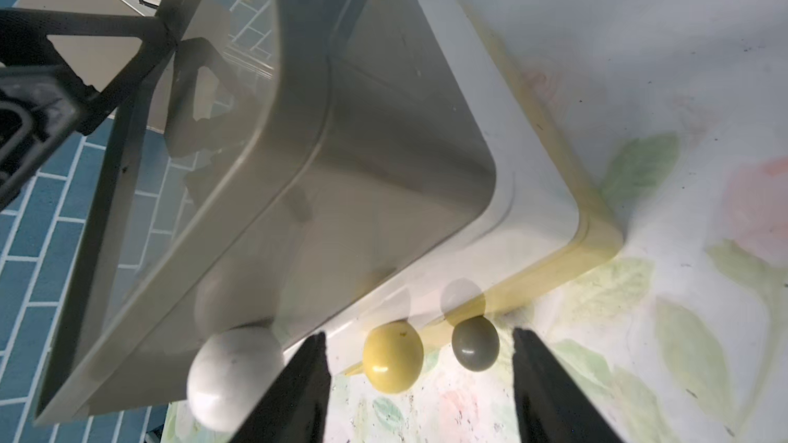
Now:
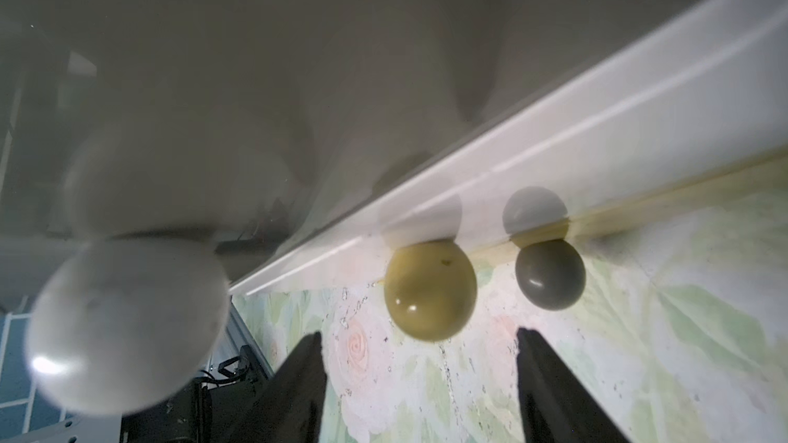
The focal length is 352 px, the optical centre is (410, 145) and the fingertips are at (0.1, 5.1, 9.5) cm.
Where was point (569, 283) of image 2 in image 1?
[489, 349]
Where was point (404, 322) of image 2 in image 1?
[379, 383]
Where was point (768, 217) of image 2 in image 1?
[598, 285]
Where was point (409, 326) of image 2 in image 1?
[382, 385]
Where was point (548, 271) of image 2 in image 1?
[474, 341]
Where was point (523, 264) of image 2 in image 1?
[457, 338]
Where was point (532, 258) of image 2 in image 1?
[462, 333]
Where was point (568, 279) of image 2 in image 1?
[488, 346]
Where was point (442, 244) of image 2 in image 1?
[400, 323]
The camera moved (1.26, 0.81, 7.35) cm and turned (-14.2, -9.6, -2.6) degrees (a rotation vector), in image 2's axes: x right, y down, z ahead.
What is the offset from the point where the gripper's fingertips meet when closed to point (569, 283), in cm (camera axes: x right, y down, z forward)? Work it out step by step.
Match in image 1: (489, 349)
Lens distortion: small, but non-square pixels can throw off triangulation
Estimated depth ≈ 14.6 cm
Right of the camera ≈ 6.6 cm
Down from the camera ≈ 5.3 cm
Offset = (right, down, depth) - fingertips = (6.6, 5.3, 14.6) - (0.1, 5.1, 9.5) = (6.5, 0.2, 5.1) cm
Is that point where the fingertips would close? no
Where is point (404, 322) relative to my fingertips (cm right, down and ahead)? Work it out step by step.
Match in image 1: (379, 383)
Lens distortion: small, but non-square pixels can throw off triangulation
Estimated depth ≈ 10.9 cm
Right of the camera ≈ -0.2 cm
Down from the camera ≈ 5.1 cm
Offset = (right, down, depth) - fingertips = (-0.2, 5.1, 10.9) - (0.1, 5.1, 9.5) = (-0.3, 0.0, 1.4) cm
Is that point where the fingertips would close? maybe
